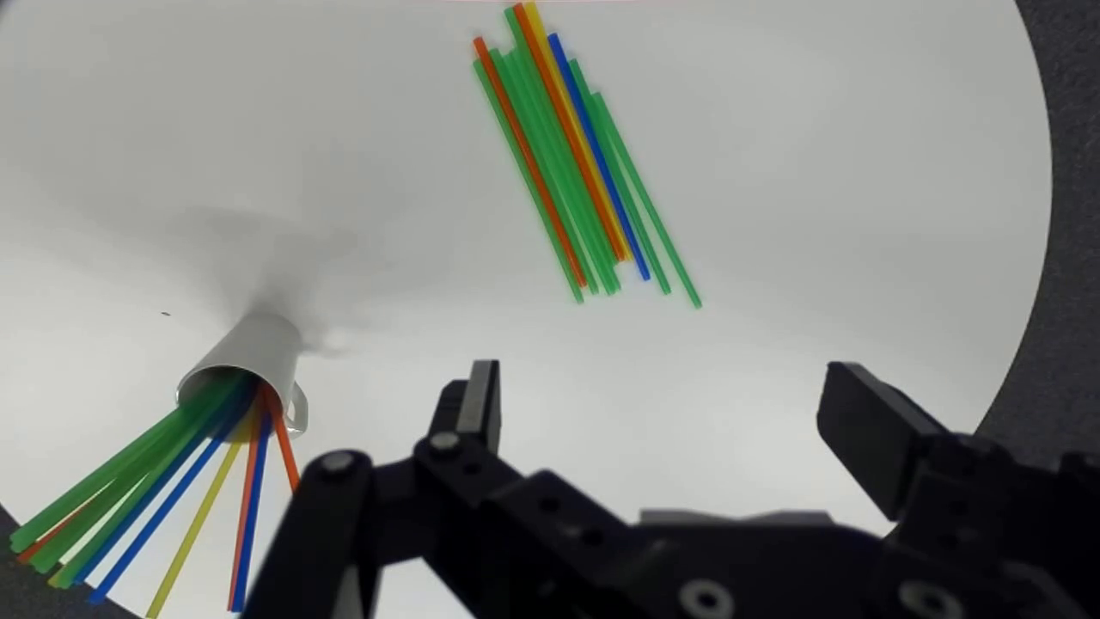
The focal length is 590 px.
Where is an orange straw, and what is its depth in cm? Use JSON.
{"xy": [479, 41], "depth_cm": 47.8}
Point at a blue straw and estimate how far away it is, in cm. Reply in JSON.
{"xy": [555, 41], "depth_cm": 48.4}
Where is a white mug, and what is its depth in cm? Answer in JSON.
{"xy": [258, 349], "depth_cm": 51.3}
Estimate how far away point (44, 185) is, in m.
0.498
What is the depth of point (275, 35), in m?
0.461
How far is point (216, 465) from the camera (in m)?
0.660
